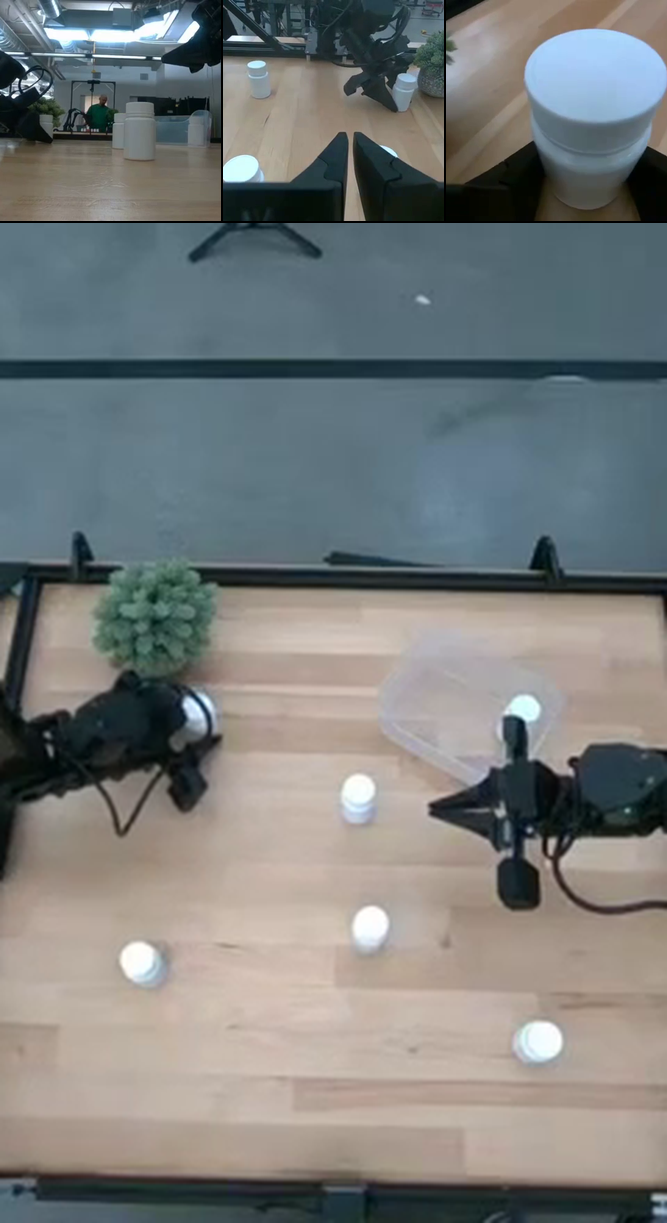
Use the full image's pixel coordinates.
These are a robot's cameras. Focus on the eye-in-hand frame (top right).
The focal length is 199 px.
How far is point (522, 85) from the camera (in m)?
0.15
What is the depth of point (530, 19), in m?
0.21
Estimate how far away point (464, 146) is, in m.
0.12
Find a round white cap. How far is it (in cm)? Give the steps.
Pixel: (593, 110)
Edge pixels: (527, 91), (664, 91)
Size in the image = 664 - 527 = 137 px
True size ≈ 3.4 cm
Depth = focal length * true size / size in the image = 199 * 3.4 / 137 = 4.9 cm
